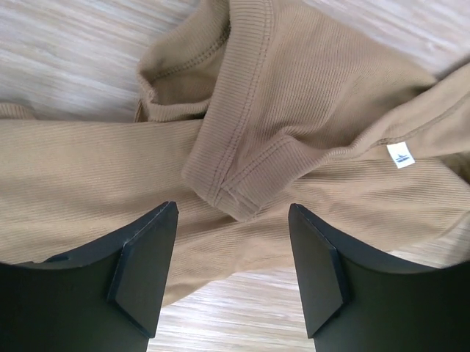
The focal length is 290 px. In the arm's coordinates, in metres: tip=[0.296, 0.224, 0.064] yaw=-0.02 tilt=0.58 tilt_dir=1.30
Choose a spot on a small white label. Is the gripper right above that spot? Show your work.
Small white label: at (400, 155)
Going straight down, the gripper lands at: (227, 200)
Gap right in the image ≈ 0.110 m
Gap up in the image ≈ 0.020 m
Image right, in the arm's axes = (cos(yaw), sin(yaw)) = (cos(-0.02), sin(-0.02)) = (1.000, -0.020)
Image up, in the arm's axes = (-sin(yaw), cos(yaw)) = (0.020, 1.000)
Move = gap right × image right + gap up × image up = 0.110 × (1.000, -0.020) + 0.020 × (0.020, 1.000) = (0.110, 0.018) m
Target = tip + move = (0.296, 0.224) + (0.110, 0.018) = (0.406, 0.242) m
Distance to move = √(0.110² + 0.018²) = 0.111 m
Lined up (within 0.02 m)? 0.111 ≥ 0.02, so no
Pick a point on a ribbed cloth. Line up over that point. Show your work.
Ribbed cloth: at (308, 95)
Going straight down, the gripper lands at: (227, 200)
Gap right in the image ≈ 0.047 m
Gap up in the image ≈ 0.056 m
Image right, in the arm's axes = (cos(yaw), sin(yaw)) = (cos(-0.02), sin(-0.02)) = (1.000, -0.020)
Image up, in the arm's axes = (-sin(yaw), cos(yaw)) = (0.020, 1.000)
Move = gap right × image right + gap up × image up = 0.047 × (1.000, -0.020) + 0.056 × (0.020, 1.000) = (0.048, 0.055) m
Target = tip + move = (0.296, 0.224) + (0.048, 0.055) = (0.344, 0.279) m
Distance to move = √(0.048² + 0.055²) = 0.073 m
Lined up already (within 0.02 m)? 0.073 ≥ 0.02, so no
